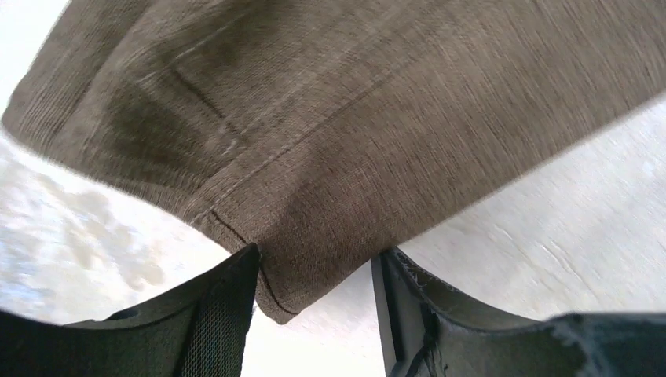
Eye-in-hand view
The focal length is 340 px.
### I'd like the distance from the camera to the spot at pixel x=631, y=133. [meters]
That's 0.122 meters.

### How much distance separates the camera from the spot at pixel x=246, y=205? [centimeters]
About 13.9 centimeters from the camera.

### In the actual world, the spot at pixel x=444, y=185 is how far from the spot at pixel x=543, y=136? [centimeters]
Looks like 3.9 centimeters.

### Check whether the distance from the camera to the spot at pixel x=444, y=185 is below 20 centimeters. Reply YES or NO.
YES

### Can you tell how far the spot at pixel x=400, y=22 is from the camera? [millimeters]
Looks like 113 millimeters.

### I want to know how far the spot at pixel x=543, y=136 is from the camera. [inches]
About 4.8 inches from the camera.

